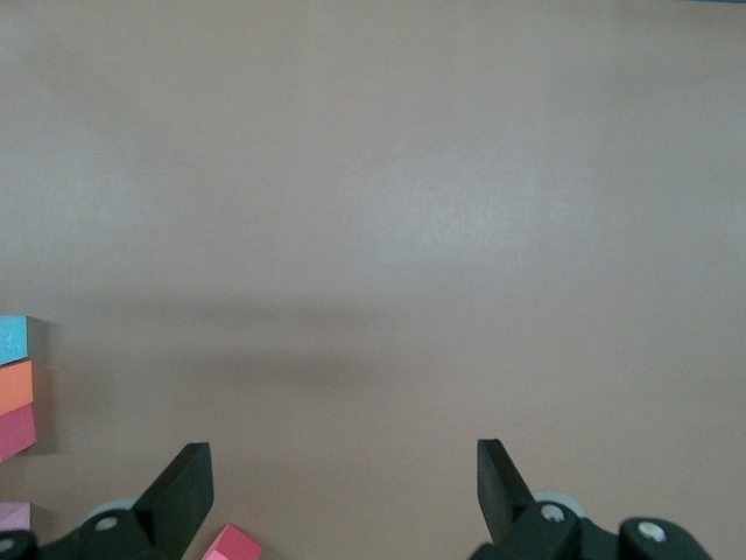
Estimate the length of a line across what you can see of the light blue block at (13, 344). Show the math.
Actual size ≈ 6.1 cm
Endpoints: (13, 316), (13, 361)
Size in the image = 361 - 316 = 45 px
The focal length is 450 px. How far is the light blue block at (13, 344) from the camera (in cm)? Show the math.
Distance = focal length * actual size / size in the image = 450 * 6.1 / 45 = 61.0 cm
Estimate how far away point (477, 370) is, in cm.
62.5
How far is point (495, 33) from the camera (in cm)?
59.5
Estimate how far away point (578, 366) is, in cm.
62.3
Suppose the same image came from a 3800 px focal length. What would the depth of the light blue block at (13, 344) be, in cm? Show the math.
Distance = focal length * actual size / size in the image = 3800 * 6.1 / 45 = 515.1 cm
